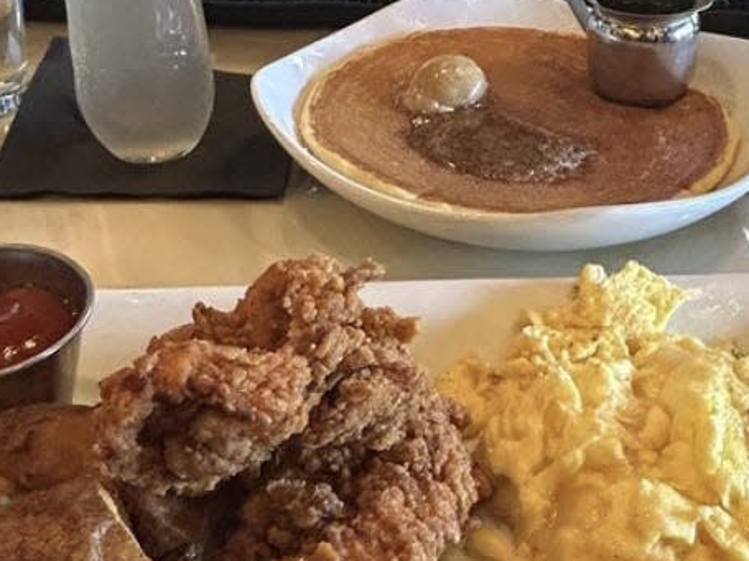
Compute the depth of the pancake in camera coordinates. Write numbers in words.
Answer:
seven hundred sixty-three millimetres
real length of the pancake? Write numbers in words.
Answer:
one hundred eighty-six millimetres
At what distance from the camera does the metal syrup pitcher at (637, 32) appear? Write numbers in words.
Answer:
seven hundred seventy-two millimetres
